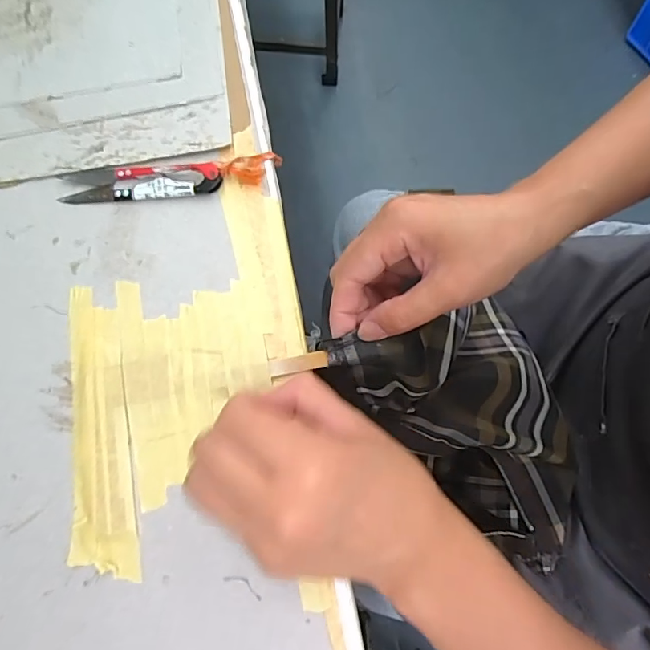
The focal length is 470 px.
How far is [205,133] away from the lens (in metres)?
0.317

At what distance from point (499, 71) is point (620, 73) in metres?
0.296

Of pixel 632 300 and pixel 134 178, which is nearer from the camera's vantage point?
pixel 134 178

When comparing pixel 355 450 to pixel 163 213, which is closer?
pixel 355 450

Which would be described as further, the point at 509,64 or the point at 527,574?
the point at 509,64

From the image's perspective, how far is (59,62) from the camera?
0.338 meters

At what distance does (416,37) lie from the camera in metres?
1.248

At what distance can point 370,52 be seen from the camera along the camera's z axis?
123.6cm

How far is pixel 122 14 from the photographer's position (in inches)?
13.79

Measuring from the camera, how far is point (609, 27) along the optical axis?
121.9 cm

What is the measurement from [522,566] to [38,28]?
1.848 feet

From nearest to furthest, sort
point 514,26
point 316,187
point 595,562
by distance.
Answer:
point 595,562 → point 316,187 → point 514,26

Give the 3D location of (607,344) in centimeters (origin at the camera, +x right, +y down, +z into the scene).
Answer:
(22.7, 1.6, 38.2)

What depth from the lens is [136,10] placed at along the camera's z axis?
0.350 metres

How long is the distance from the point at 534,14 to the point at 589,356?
1.250 meters

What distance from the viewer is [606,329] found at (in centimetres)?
39.2

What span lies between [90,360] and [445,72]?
1.252 meters

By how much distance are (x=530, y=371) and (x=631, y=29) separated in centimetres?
123.7

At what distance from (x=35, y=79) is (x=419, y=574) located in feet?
1.296

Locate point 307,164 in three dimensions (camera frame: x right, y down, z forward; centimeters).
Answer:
(-4.2, -38.7, 114.5)

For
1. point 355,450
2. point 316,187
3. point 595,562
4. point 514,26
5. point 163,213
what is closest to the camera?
point 355,450

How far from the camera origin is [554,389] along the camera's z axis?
0.416m

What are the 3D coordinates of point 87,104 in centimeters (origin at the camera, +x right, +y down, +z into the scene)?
(-16.4, -15.2, 32.7)
